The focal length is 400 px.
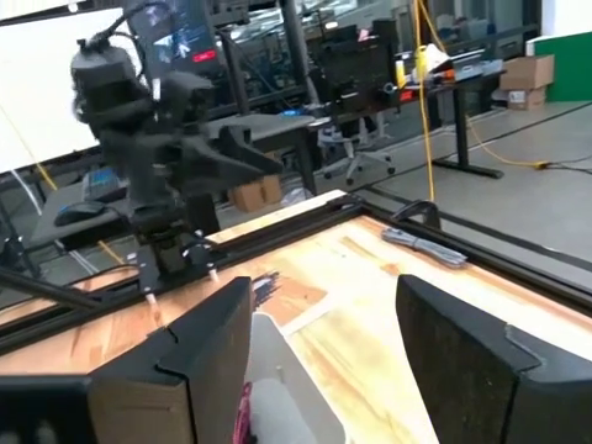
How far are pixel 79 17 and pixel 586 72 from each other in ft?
15.509

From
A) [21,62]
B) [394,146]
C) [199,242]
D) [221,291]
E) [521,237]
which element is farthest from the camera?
[394,146]

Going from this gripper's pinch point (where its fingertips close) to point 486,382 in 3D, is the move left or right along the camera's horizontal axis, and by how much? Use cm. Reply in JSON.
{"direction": "right", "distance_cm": 2.2}

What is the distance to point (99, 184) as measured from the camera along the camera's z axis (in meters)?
1.119

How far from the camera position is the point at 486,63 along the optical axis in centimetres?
286.8

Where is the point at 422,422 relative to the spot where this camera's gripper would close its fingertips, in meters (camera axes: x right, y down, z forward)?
(0.099, 0.154, 0.237)

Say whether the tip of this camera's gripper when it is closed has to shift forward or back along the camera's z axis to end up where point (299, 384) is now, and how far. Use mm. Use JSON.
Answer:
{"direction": "forward", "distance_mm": 275}

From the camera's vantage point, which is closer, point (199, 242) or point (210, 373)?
point (210, 373)

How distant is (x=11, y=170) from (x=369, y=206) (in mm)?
2680

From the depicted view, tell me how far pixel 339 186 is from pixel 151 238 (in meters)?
2.936

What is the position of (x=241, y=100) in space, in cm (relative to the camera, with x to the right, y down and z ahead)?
(-21.3, -47.2, 156.5)

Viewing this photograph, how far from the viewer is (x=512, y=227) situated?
234.4 centimetres

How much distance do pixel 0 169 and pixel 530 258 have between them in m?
3.136

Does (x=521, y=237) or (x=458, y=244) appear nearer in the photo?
(x=458, y=244)

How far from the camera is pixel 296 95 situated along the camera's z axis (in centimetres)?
370.0

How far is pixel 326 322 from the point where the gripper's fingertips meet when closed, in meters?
0.407

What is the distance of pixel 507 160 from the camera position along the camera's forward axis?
335.3 cm

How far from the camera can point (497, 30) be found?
4702 millimetres

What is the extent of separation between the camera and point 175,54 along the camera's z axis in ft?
3.782

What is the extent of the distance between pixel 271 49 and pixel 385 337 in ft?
11.517

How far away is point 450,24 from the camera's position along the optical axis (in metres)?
4.465

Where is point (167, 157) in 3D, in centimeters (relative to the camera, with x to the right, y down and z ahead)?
(-14.1, -7.1, 43.9)

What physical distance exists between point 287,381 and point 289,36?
362.1 cm

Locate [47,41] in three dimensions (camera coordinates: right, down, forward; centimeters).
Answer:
(-155.8, -113.1, 249.5)

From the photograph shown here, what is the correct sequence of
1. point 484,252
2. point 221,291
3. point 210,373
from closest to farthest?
point 210,373, point 221,291, point 484,252

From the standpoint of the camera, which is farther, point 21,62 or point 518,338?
point 21,62

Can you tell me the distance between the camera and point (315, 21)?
3.648 meters
